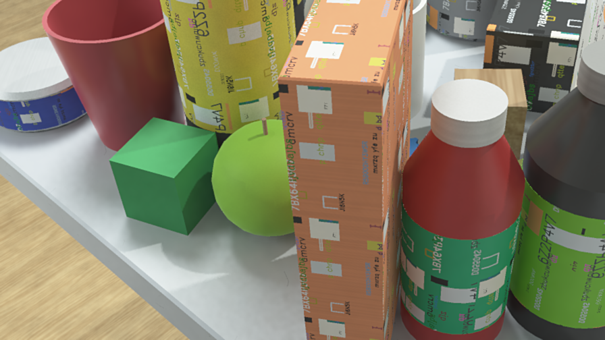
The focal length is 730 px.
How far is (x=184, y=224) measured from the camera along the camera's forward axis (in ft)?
1.411

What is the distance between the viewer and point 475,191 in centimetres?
29.8

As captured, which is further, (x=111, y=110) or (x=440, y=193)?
(x=111, y=110)

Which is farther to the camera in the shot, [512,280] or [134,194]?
[134,194]

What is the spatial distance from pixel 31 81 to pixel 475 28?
13.08 inches

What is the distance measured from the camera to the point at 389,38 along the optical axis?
0.865 feet

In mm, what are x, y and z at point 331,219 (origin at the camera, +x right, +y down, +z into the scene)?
(11, 19, 287)

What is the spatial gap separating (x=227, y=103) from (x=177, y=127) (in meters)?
0.038

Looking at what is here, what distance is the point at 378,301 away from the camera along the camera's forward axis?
31.2cm

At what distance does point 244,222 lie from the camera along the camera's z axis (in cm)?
40.3

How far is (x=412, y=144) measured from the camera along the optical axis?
0.471 meters

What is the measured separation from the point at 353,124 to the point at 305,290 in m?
0.094

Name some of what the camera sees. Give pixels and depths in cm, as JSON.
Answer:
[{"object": "can", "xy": [36, 89], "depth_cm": 50.9}, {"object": "cup", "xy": [117, 66], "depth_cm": 44.7}, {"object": "cube", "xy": [167, 175], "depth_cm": 41.0}, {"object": "bottle", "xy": [460, 217], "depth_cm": 30.1}]

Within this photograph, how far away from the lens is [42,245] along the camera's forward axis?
1560mm

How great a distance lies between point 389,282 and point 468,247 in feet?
0.134

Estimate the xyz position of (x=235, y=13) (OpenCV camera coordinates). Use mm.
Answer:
(-36, -84, 394)

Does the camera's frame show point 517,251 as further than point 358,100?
Yes

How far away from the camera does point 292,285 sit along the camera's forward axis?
0.400 metres
